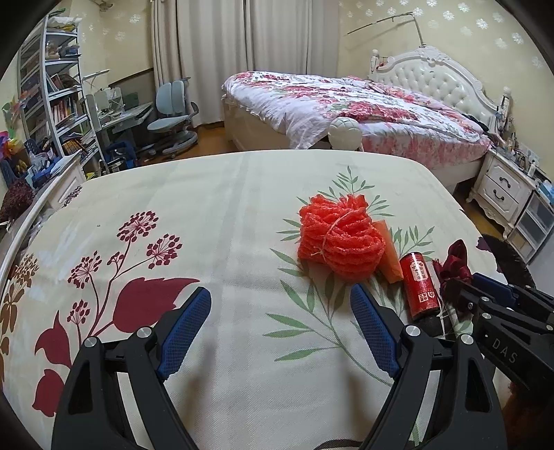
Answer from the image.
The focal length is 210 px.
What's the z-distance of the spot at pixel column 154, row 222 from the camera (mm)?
213
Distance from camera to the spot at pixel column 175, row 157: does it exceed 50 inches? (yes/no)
yes
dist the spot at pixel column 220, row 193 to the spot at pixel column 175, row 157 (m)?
2.009
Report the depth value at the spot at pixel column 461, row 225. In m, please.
0.204
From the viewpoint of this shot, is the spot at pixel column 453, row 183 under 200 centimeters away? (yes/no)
yes
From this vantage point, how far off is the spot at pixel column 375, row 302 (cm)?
9.3
